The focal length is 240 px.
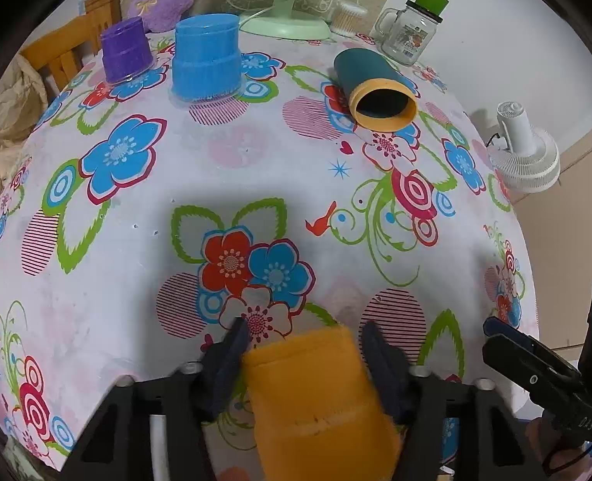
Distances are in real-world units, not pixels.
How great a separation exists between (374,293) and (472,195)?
19.3cm

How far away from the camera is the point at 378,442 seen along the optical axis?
6.6cm

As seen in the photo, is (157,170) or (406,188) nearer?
(157,170)

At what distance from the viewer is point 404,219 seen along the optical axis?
0.18 metres

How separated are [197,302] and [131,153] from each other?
13.5 centimetres

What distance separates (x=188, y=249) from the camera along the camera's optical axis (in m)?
0.13

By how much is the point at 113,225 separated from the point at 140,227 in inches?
0.93

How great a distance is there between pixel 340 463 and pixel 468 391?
0.187 ft

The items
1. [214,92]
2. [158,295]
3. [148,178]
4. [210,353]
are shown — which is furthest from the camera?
[214,92]

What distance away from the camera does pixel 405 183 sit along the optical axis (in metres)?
0.19

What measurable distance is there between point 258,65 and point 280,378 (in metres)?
0.30

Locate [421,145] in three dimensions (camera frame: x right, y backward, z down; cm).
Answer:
(13.8, -22.4, -10.8)

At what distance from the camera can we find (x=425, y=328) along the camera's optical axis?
0.15m

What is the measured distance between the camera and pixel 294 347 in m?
0.09

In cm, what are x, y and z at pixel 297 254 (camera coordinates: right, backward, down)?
(0.1, -14.8, 0.9)

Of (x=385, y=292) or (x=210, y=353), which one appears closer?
(x=210, y=353)

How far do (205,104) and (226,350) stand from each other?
202 mm

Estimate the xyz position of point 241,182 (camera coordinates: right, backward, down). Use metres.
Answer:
(-0.038, -0.158, -0.041)

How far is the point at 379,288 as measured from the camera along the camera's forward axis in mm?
151

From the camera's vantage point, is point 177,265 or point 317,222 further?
point 317,222

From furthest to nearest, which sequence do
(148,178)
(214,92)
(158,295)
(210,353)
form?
1. (214,92)
2. (148,178)
3. (158,295)
4. (210,353)

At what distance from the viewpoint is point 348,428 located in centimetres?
7.1

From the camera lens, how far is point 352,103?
0.19 m
